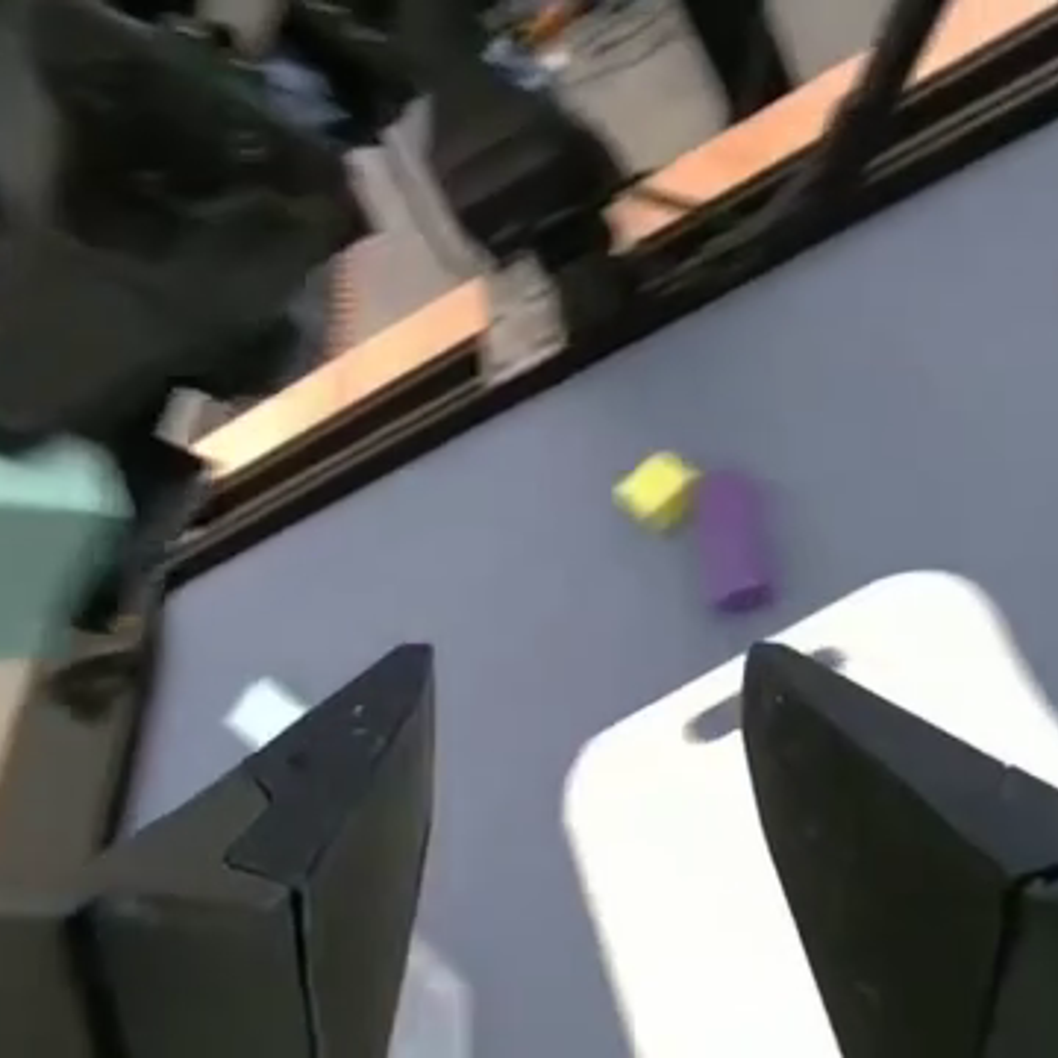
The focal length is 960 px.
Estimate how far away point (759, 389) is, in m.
0.48
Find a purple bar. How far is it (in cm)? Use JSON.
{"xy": [739, 577], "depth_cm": 40.4}
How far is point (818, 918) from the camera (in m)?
0.09
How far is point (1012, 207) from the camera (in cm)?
46.4
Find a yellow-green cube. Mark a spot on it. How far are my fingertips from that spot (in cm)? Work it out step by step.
Where the fingertips would meet: pixel (590, 704), depth: about 11.0 cm
Yellow-green cube: pixel (653, 489), depth: about 46.3 cm
Ahead = object depth - fingertip depth = 46.3 - 11.0 = 35.3 cm
Right of the fingertips: about 6.4 cm
Down from the fingertips: about -4.3 cm
Distance = sqrt(ahead^2 + right^2 + down^2) = sqrt(35.3^2 + 6.4^2 + (-4.3)^2) = 36.1 cm
